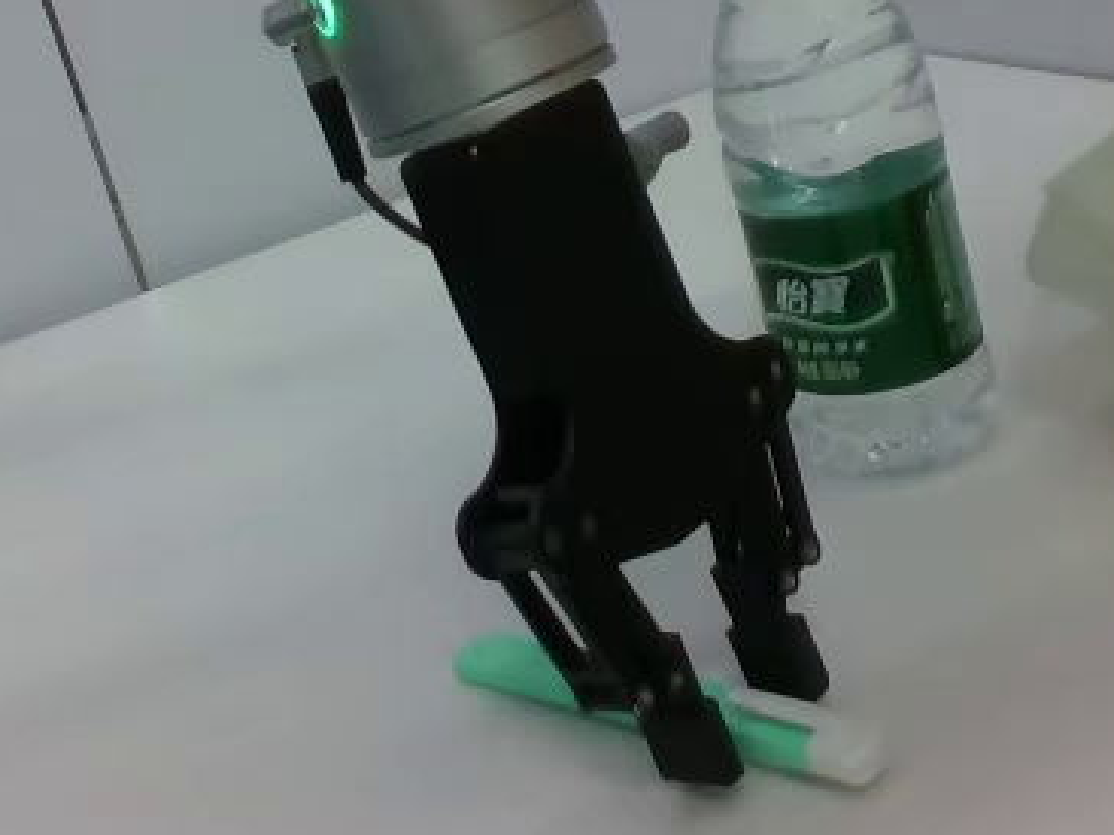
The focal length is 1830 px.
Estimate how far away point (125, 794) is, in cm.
47.0
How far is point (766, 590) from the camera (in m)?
0.41
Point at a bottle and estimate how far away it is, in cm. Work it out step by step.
Pixel: (824, 98)
Edge pixels: (734, 188), (942, 144)
Size in pixels = √((942 − 734)² + (188 − 144)²) = 213 px
Real size ≈ 5.7 cm
Depth = focal length × real size ÷ size in pixels = 1830 × 5.7 ÷ 213 = 49.0 cm
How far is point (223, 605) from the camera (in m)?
0.56
